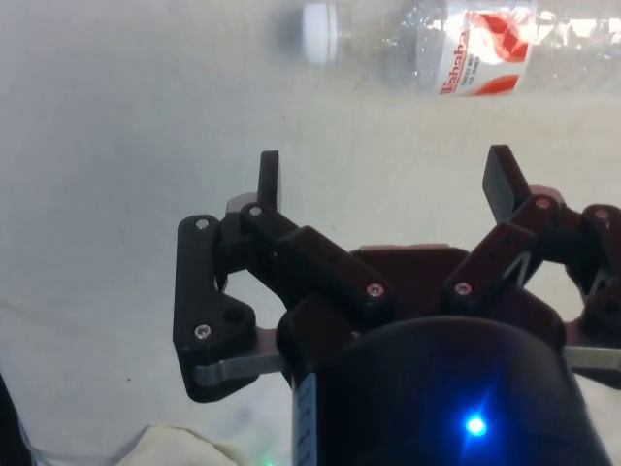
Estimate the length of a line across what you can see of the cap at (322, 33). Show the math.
Physical size: about 1.9 cm
Edges: (303, 33), (338, 33)
Size in pixels = 338 - 303 = 35 px
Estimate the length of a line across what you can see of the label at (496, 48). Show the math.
Physical size: about 4.7 cm
Edges: (443, 48), (531, 48)
Size in pixels = 531 - 443 = 88 px
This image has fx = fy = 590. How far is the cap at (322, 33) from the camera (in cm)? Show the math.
Depth = focal length * physical size / size in pixels = 590 * 1.9 / 35 = 32.0 cm
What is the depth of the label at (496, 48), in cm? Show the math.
Depth = focal length * physical size / size in pixels = 590 * 4.7 / 88 = 31.5 cm
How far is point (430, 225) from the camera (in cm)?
48.3
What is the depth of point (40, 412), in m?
0.636
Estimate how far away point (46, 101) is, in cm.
38.9
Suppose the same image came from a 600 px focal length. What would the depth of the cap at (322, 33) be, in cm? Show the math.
Depth = focal length * physical size / size in pixels = 600 * 1.9 / 35 = 32.6 cm
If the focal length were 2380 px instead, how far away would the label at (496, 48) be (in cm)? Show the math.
Depth = focal length * physical size / size in pixels = 2380 * 4.7 / 88 = 127.1 cm
